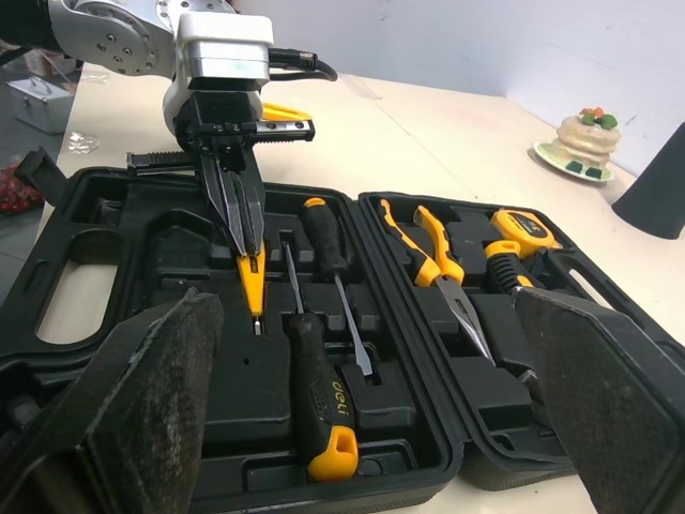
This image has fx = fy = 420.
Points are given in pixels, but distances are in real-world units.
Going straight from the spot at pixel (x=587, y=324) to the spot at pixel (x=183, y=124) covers two hundred fifty-nine millimetres.
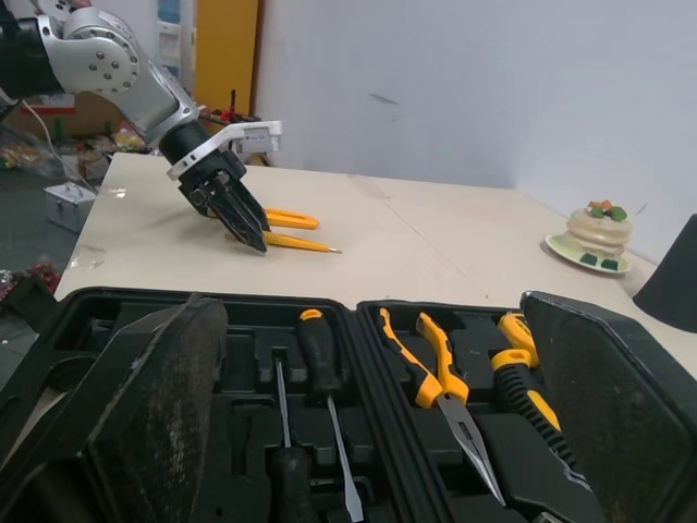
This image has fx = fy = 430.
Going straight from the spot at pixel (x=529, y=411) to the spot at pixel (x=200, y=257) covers three hundred seven millimetres.
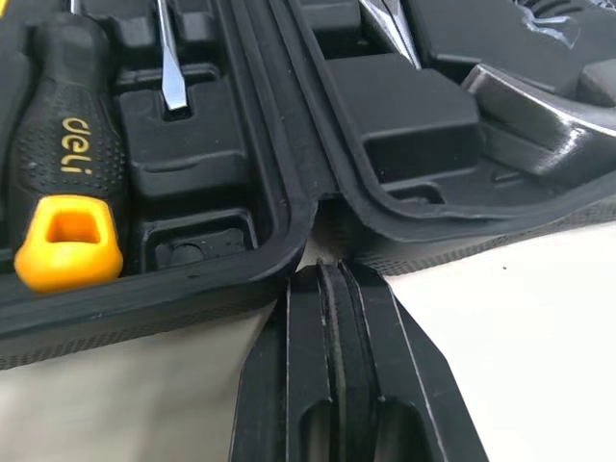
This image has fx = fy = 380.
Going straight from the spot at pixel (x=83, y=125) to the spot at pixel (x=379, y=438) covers ninety-six millimetres.
